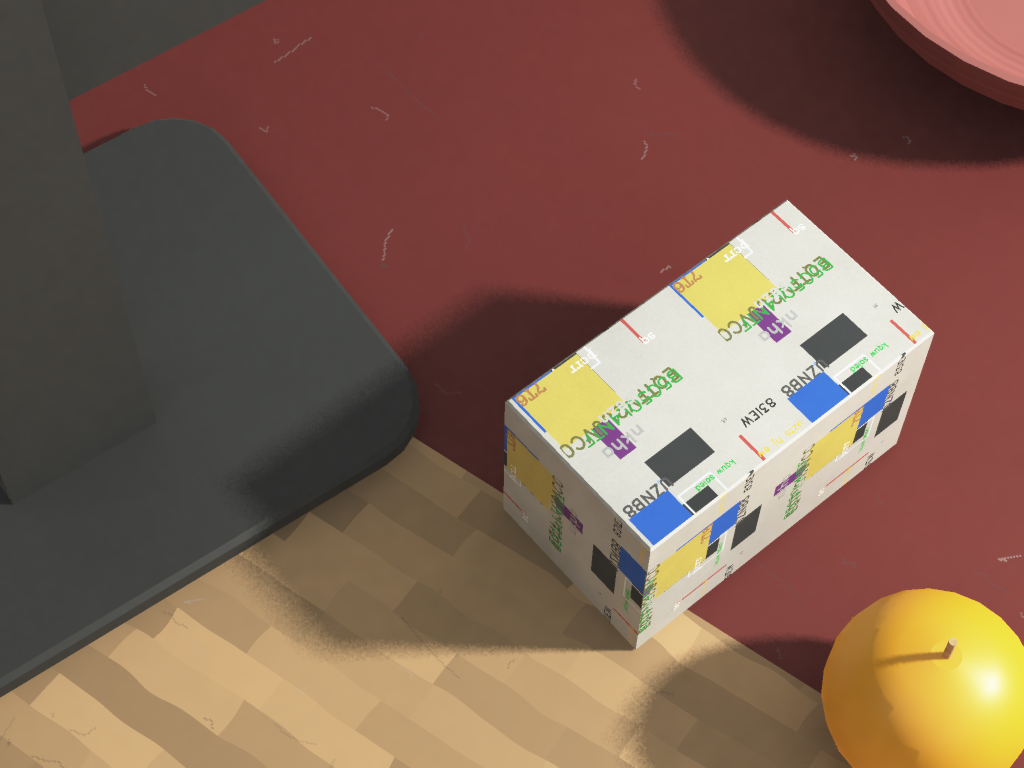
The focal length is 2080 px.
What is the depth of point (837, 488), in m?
0.707
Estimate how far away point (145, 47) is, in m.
0.604
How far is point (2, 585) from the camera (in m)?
0.677
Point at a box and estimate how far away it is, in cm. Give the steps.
Position in the image: (710, 420)
Edges: (541, 548), (878, 282)
Size in pixels = √((878 − 541)² + (548 − 282)²) = 429 px
Physical size ≈ 14.0 cm
Distance from the camera = focal length × physical size ÷ size in pixels = 2080 × 14.0 ÷ 429 = 67.9 cm
